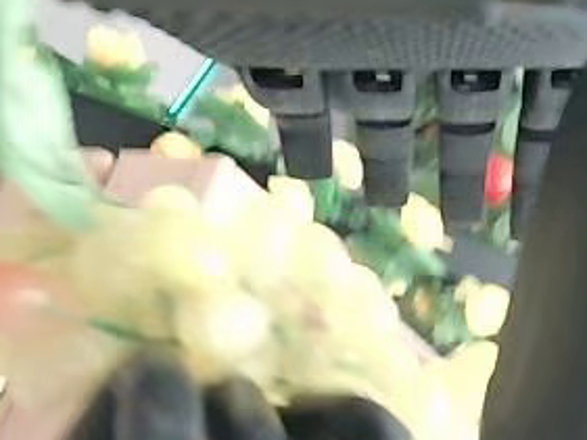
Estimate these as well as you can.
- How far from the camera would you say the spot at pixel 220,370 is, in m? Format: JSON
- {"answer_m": 0.165}
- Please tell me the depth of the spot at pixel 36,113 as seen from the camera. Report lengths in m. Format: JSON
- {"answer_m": 0.177}
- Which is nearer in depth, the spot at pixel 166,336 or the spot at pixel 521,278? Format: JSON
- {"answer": "spot at pixel 521,278"}
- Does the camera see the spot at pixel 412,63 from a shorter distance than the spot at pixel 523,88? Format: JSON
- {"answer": true}
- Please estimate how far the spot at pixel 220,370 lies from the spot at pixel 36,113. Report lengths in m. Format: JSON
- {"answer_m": 0.079}
